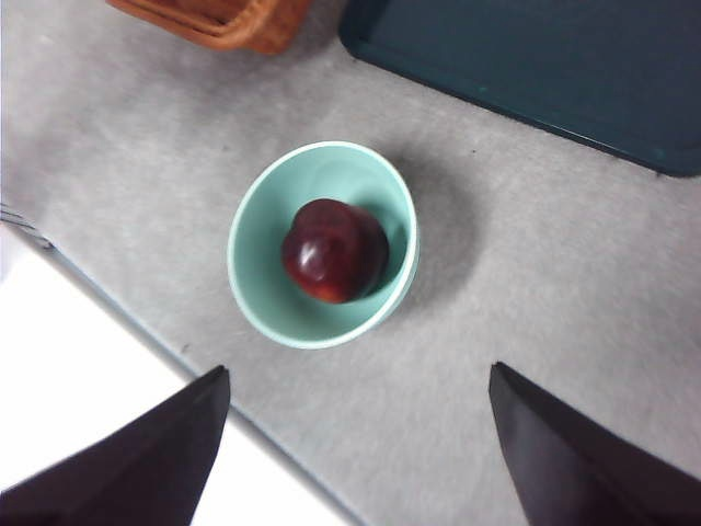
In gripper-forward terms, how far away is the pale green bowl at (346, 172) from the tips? 0.210 metres
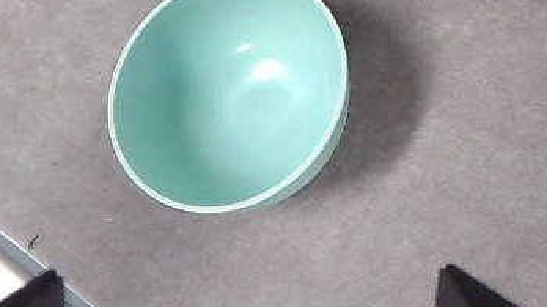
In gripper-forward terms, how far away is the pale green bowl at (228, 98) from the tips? 0.261 metres
